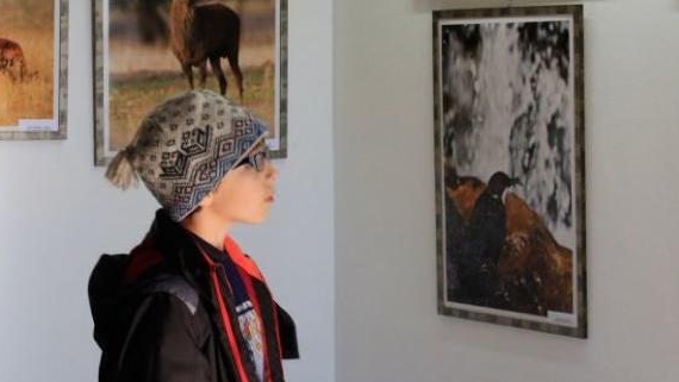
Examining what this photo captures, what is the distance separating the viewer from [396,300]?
476 cm

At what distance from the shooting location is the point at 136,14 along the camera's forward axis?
15.3 feet

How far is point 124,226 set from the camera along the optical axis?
15.5ft

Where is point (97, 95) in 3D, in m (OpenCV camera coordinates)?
(-0.74, -0.29, 4.62)

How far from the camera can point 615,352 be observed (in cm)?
413

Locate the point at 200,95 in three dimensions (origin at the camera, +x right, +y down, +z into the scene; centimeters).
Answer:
(-28, -19, 303)

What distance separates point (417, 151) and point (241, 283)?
1630 mm

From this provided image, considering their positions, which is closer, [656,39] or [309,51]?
[656,39]

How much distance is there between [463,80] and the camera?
4.43 meters

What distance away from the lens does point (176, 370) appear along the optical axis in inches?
112

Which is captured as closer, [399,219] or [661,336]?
[661,336]

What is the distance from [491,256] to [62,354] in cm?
135

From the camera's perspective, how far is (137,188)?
474cm

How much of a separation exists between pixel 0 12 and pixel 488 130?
1.48 m

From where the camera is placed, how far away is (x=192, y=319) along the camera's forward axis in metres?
2.90

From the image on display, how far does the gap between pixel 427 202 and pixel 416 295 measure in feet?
0.96

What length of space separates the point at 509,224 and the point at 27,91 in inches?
58.2

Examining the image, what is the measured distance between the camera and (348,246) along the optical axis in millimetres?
4929

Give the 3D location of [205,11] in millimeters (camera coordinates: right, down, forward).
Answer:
(-417, -559, 4728)

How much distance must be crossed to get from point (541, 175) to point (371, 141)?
0.74m
